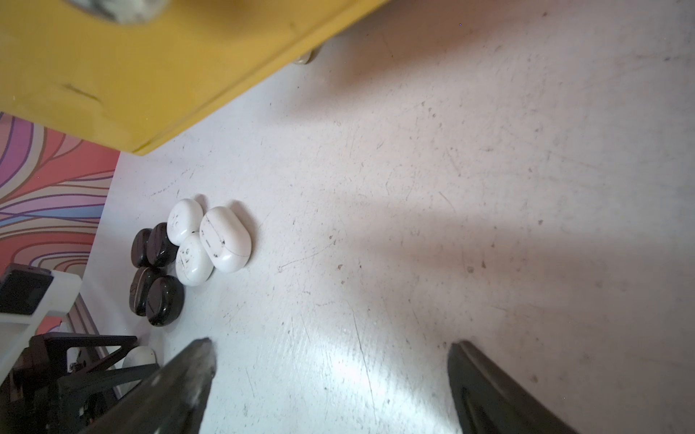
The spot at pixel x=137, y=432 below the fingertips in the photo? yes
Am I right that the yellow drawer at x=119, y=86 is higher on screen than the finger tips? yes
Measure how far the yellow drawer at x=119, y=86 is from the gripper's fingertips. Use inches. 4.6 in
